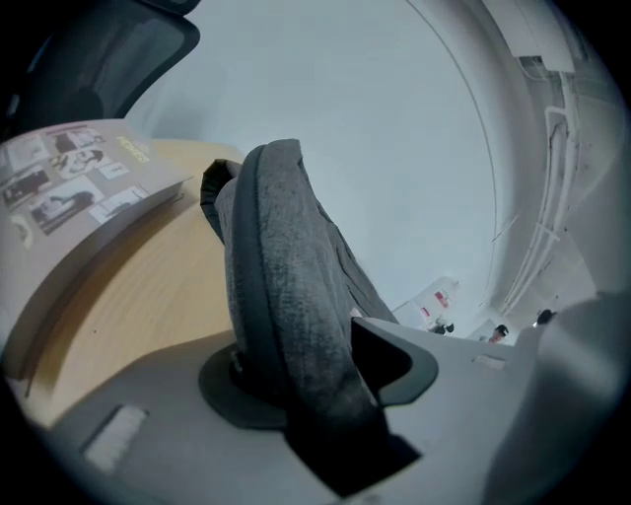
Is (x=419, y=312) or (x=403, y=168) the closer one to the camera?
(x=403, y=168)

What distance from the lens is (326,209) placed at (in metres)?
0.78

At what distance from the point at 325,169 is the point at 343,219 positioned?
0.29 m

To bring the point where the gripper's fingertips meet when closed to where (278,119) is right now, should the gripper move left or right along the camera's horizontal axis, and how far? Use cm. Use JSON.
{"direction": "left", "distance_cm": 17.4}

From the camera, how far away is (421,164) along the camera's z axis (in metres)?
0.66

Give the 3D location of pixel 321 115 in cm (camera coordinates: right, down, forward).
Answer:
(2.0, -57.7, 52.2)

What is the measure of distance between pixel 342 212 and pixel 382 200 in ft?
0.77

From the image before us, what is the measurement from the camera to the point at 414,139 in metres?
0.59

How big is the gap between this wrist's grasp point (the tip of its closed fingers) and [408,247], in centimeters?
108.0

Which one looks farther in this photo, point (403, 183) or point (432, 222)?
point (432, 222)

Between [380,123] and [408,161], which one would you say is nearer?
[380,123]

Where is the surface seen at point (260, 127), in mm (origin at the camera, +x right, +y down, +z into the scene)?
(-245, -525, 521)

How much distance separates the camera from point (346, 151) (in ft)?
2.04

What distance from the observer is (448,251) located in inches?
41.00

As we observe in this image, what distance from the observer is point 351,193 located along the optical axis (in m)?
0.74

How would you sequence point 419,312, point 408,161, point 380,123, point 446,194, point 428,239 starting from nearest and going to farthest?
point 380,123, point 408,161, point 446,194, point 428,239, point 419,312

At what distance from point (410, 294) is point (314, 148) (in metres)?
1.47

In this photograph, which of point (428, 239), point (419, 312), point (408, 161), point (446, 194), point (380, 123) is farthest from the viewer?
point (419, 312)

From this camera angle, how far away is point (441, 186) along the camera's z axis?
0.74m

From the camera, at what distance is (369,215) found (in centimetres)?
81.8

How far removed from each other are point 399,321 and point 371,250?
0.92 metres

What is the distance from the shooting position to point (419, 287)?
4.100 feet

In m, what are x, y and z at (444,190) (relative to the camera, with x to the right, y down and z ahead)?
(0.817, -0.370, 0.753)

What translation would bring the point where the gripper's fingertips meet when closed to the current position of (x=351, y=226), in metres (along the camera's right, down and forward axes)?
(0.192, -0.181, 0.739)

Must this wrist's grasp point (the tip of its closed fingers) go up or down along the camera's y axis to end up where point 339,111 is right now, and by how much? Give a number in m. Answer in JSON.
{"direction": "up", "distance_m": 0.654}

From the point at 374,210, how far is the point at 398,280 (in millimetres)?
703

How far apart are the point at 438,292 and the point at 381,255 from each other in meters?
0.82
